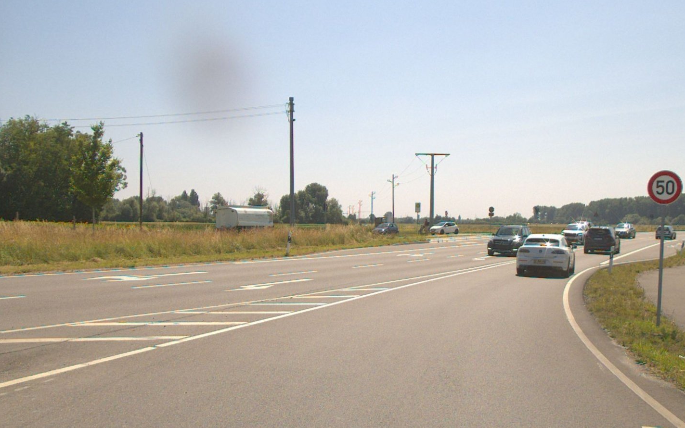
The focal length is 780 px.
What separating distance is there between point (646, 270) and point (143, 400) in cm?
3296

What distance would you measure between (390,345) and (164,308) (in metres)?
4.92

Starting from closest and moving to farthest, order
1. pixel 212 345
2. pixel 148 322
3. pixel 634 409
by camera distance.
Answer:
1. pixel 634 409
2. pixel 212 345
3. pixel 148 322

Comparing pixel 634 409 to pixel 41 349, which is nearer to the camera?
pixel 634 409

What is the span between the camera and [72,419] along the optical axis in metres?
6.10

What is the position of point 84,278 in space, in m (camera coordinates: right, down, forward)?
(-6.54, 1.55, 19.74)

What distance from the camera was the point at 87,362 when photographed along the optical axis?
8.26 meters

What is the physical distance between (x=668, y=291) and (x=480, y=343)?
15.8 meters

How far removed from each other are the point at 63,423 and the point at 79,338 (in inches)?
165

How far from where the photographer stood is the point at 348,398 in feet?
23.3

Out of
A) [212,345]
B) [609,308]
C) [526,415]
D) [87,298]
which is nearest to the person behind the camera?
[526,415]

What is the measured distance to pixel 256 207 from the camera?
6783 cm

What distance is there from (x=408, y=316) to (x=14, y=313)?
21.4ft

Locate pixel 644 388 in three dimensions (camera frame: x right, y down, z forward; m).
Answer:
(3.18, 1.76, 8.12)

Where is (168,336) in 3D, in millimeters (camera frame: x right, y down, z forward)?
(-2328, 1560, 10362)

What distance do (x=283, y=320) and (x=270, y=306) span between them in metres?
2.03

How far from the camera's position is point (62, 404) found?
6.51 meters

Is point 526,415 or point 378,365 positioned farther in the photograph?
point 378,365

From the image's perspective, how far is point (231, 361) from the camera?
871cm

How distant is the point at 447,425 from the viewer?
20.8ft

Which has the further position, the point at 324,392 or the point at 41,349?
the point at 41,349

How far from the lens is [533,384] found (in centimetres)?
827

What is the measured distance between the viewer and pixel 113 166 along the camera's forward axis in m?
33.6
